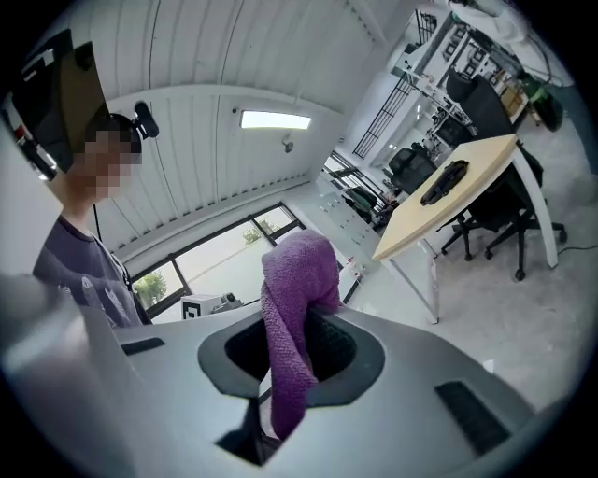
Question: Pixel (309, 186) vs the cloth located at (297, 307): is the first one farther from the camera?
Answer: Yes.

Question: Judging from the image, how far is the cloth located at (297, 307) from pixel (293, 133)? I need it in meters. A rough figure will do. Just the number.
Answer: 3.0

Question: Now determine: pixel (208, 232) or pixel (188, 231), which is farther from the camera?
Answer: pixel (208, 232)

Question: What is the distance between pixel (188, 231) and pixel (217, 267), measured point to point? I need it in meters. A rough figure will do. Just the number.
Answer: 0.8

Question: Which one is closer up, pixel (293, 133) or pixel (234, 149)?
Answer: pixel (234, 149)

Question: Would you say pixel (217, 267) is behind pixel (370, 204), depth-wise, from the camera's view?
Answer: No.

